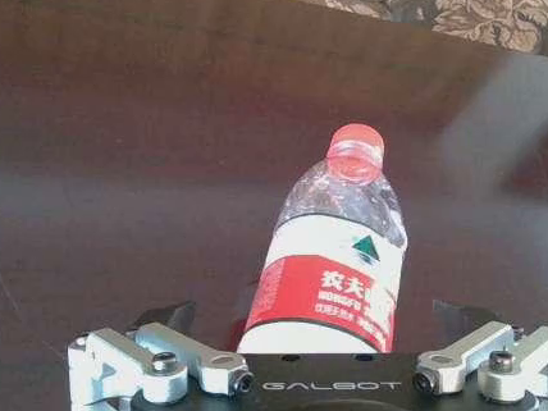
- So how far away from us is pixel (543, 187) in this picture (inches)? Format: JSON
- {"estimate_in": 15.8}
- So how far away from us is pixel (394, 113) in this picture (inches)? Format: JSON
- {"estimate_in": 15.5}
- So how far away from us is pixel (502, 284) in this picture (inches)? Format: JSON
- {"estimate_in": 12.7}
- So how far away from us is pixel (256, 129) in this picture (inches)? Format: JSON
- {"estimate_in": 13.1}
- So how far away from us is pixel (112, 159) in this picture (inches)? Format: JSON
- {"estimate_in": 11.1}
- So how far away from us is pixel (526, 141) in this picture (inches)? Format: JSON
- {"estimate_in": 17.1}
